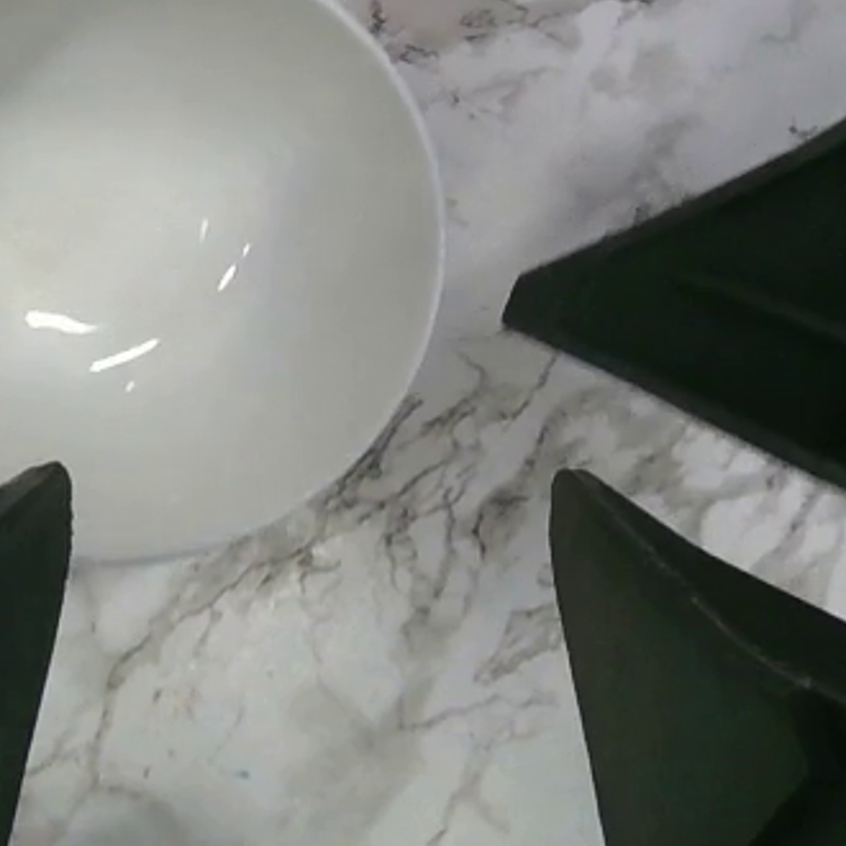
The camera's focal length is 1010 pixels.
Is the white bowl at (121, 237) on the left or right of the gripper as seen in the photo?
Left

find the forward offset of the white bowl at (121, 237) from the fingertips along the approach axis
91 millimeters

